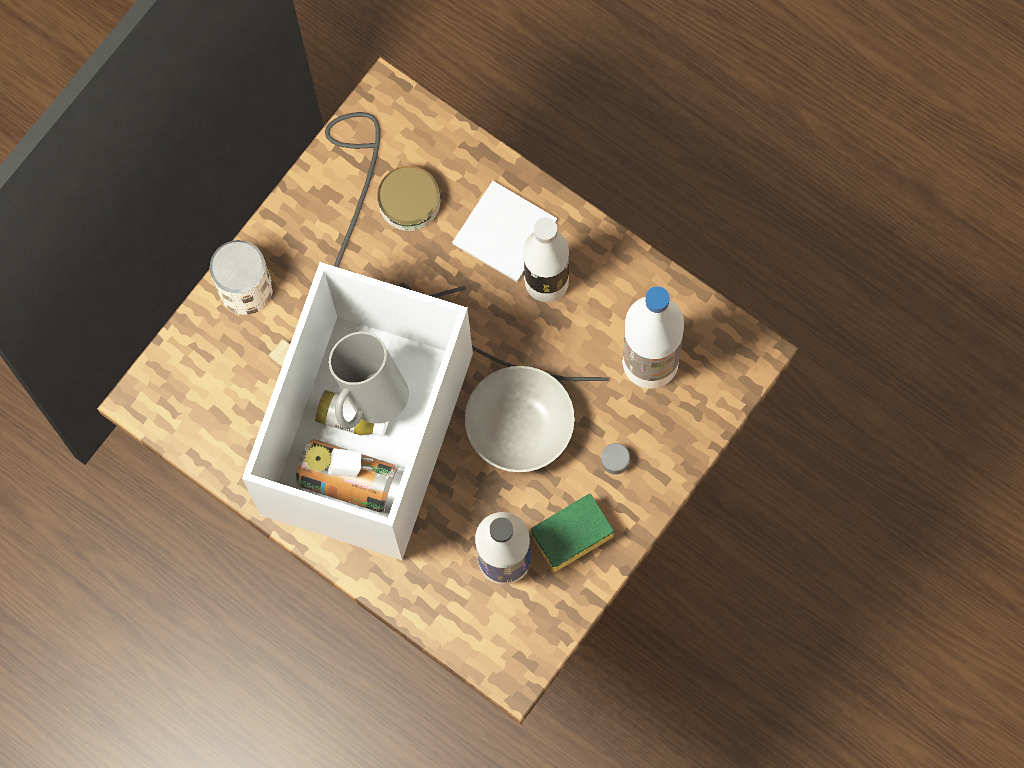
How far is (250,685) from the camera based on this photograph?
4.426m

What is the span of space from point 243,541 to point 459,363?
3.025 ft

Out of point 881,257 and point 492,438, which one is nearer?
point 492,438

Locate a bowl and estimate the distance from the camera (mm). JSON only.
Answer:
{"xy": [519, 419], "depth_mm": 3769}

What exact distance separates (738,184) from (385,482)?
46.40 inches

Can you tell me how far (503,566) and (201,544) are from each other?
1.015m

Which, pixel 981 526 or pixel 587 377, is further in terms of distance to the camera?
pixel 981 526

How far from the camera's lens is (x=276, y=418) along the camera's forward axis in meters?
3.595

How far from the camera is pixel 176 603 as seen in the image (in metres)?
4.462

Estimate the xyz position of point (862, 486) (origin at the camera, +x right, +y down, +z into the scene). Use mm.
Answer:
(562, 164, 4489)

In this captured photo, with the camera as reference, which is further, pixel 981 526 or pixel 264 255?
pixel 981 526

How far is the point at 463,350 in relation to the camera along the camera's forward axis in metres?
3.684

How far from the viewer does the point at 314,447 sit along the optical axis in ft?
11.992

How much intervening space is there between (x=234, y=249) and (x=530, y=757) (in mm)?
1086

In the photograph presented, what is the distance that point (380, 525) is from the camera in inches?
139.20

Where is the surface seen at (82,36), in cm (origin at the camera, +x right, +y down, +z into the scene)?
(-72.3, -58.5, 471.4)

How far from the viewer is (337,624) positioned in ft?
14.594

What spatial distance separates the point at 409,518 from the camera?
3.666 m
